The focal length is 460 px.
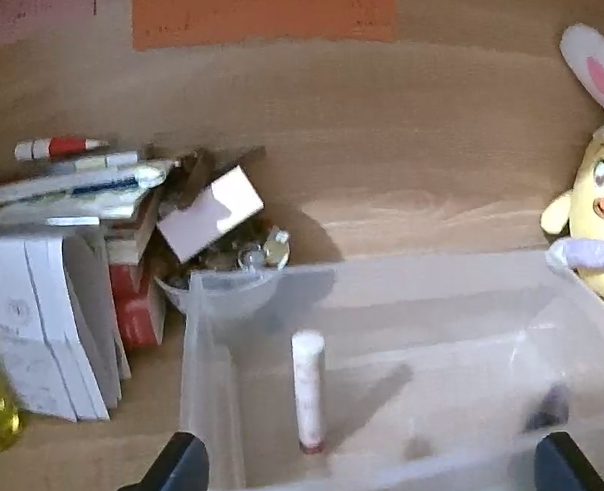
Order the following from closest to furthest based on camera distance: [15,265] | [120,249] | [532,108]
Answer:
1. [15,265]
2. [120,249]
3. [532,108]

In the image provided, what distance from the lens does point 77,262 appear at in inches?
9.53

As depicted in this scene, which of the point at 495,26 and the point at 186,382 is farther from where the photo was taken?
the point at 495,26

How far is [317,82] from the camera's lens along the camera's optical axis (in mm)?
364

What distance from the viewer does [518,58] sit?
0.371 metres

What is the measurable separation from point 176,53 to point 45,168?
0.457ft

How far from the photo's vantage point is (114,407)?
285 millimetres

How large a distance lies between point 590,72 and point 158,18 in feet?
1.268

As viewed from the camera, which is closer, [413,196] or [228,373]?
[228,373]

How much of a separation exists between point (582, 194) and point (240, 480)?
386mm

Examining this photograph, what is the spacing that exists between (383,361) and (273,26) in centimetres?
27.4

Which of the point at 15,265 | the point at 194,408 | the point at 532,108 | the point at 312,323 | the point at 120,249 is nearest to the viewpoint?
the point at 194,408

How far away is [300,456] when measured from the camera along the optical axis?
0.247 meters

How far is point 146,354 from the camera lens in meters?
0.335

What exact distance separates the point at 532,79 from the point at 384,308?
27.2 cm

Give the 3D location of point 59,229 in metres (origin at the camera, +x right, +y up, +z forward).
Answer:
(-0.138, 0.013, 0.234)

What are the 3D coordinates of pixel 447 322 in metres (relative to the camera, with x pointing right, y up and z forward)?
(0.110, -0.057, 0.330)

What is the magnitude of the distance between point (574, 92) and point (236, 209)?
352 mm

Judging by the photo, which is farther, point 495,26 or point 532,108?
point 532,108

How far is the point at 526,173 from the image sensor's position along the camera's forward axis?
429 millimetres

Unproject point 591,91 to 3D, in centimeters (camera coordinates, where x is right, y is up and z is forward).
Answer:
(28.0, 16.7, 37.5)

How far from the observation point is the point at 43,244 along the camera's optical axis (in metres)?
0.217

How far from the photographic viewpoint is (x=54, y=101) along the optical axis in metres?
0.330
